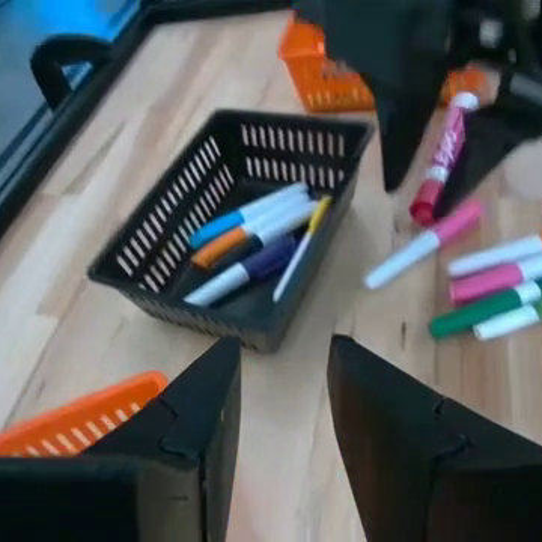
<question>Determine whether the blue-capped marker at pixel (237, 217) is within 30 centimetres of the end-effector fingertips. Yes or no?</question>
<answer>yes</answer>
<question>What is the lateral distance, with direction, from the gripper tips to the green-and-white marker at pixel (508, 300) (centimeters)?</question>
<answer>12.3 centimetres right</answer>
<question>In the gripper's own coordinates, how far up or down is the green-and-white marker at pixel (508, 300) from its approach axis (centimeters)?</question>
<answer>3.9 centimetres down</answer>
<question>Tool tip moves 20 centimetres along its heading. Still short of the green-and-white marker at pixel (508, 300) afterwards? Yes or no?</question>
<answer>no</answer>
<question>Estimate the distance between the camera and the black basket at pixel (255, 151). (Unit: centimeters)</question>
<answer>33.9 centimetres</answer>
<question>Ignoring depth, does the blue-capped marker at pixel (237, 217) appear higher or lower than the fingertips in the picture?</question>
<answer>higher</answer>
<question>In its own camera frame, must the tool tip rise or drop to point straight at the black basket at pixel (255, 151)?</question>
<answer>up</answer>
